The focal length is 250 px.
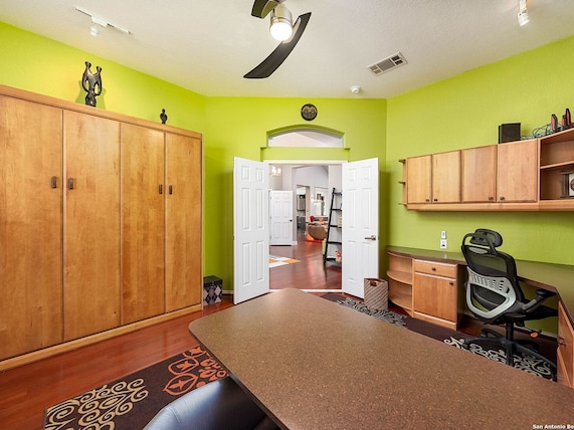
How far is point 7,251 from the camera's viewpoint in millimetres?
2205

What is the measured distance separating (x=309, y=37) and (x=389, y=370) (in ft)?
9.61

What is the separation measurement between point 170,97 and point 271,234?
20.3ft

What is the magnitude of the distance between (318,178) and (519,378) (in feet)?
37.5

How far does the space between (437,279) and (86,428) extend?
128 inches

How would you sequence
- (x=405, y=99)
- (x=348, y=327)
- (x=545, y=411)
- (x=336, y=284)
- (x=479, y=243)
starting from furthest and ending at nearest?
1. (x=336, y=284)
2. (x=405, y=99)
3. (x=479, y=243)
4. (x=348, y=327)
5. (x=545, y=411)

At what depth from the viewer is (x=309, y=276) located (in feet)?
16.7

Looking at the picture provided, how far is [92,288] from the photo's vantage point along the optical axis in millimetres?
2608

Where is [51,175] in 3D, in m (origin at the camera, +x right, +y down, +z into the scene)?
(-2.11, -0.36, 2.39)

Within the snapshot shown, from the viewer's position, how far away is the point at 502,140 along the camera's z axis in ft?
8.77

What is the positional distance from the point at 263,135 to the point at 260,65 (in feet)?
6.33

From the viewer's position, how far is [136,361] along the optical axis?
7.63 ft

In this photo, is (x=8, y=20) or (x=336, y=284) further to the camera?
(x=336, y=284)

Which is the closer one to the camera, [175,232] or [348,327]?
[348,327]

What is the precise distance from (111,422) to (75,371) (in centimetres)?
85

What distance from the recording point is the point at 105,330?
105 inches

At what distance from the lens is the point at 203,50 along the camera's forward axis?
9.42 ft

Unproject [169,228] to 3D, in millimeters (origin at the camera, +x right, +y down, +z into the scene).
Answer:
(-1403, 165, 3129)

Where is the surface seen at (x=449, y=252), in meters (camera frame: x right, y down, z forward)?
(2.14, 0.50, 3.24)

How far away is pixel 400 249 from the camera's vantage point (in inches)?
140

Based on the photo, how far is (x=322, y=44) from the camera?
2688 mm

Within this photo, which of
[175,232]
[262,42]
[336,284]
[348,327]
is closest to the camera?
[348,327]

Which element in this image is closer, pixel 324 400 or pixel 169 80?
pixel 324 400
